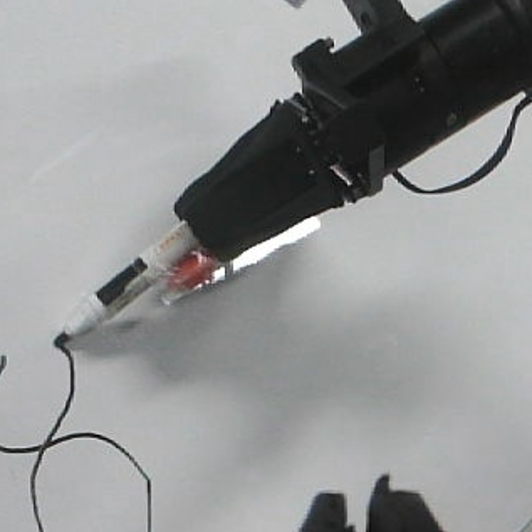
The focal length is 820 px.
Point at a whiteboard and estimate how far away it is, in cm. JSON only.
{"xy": [474, 343], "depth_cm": 59.0}
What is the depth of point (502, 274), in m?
0.62
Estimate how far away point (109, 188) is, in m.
0.43
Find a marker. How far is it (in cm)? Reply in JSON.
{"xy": [153, 266], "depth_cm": 39.2}
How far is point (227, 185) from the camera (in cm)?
38.3
